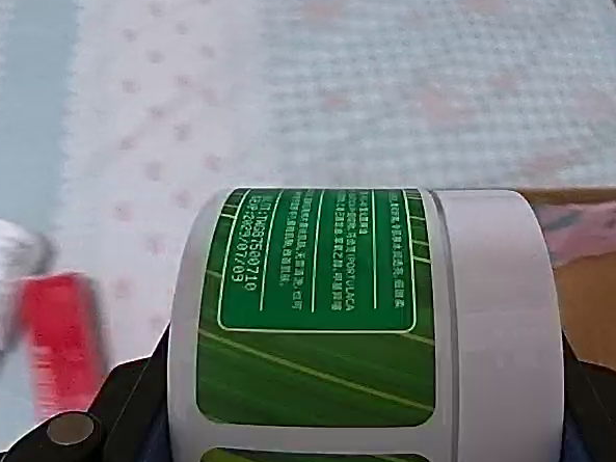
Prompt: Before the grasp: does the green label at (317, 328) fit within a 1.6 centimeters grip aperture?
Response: no

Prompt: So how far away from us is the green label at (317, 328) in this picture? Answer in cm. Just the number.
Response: 8.9

